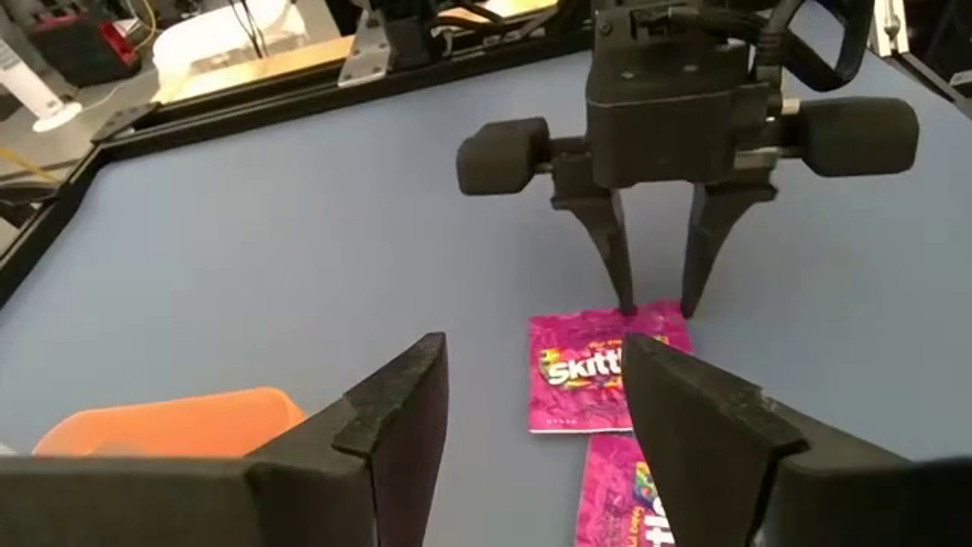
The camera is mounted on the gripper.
Question: Report the 3D vector pointing from the gripper's fingertips to the magenta packet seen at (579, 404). Axes: x right, y down, z forward. Units: cm.
Answer: 3.3, 4.2, 12.9

